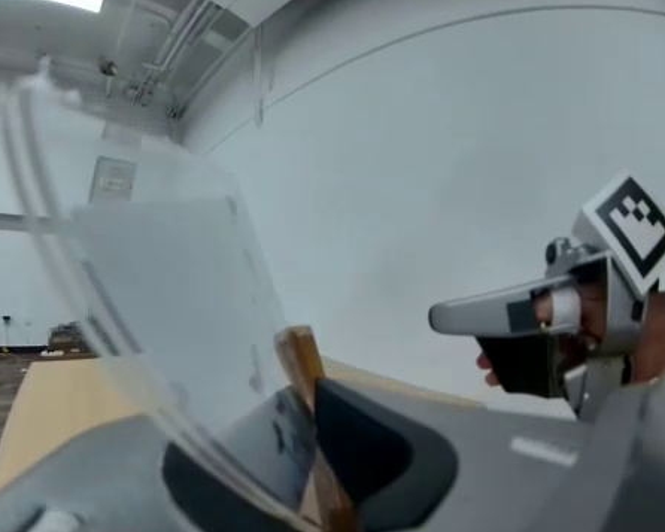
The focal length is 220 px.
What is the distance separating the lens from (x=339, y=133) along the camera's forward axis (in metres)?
0.902

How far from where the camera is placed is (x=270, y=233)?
110.0cm

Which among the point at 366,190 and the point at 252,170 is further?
the point at 252,170

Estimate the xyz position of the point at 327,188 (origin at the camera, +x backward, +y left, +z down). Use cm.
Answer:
(-92.2, 1.7, -32.6)

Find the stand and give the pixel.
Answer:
(143, 325)

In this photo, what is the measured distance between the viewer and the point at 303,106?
103.1 cm

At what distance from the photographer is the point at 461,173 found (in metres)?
0.649

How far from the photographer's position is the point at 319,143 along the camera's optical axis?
0.957 metres

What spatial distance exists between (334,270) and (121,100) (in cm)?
295.9

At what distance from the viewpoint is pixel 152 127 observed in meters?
1.823

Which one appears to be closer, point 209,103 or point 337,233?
point 337,233

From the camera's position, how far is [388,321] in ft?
2.437

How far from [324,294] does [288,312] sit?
0.216 meters

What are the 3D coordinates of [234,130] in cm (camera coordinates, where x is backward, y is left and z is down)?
(-138.5, 67.6, -99.7)

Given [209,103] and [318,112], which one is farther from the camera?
[209,103]

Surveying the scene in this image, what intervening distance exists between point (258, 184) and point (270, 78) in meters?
0.820

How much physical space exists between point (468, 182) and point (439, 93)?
0.363m

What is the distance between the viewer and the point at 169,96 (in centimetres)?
169.8
